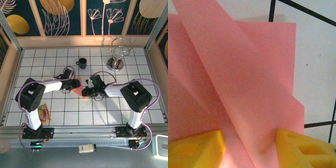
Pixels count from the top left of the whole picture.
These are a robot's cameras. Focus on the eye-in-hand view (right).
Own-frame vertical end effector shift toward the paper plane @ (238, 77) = Up.
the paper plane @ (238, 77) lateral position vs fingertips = Left: 0.5 centimetres.
